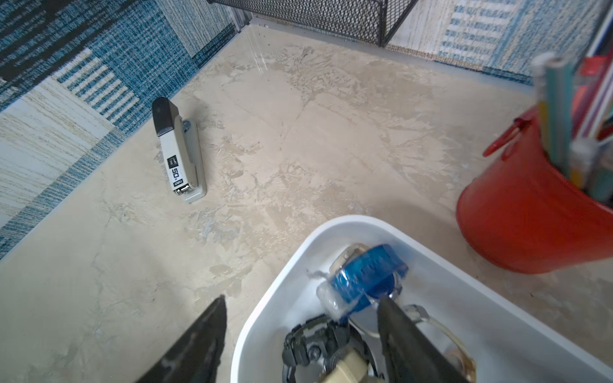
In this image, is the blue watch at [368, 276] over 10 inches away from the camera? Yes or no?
no

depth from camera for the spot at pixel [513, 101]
11.1 inches

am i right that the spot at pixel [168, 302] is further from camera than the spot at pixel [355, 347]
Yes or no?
yes

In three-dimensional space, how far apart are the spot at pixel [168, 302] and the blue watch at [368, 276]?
9.3 inches

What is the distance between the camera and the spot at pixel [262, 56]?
16.6 inches

